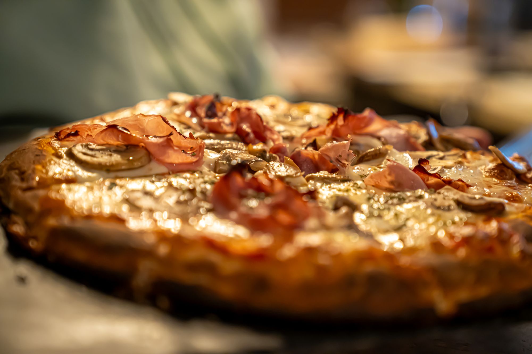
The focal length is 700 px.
The distance from the camera to the prosciutto slice near (143, 136) comes out to three hundred fifty-three millimetres.
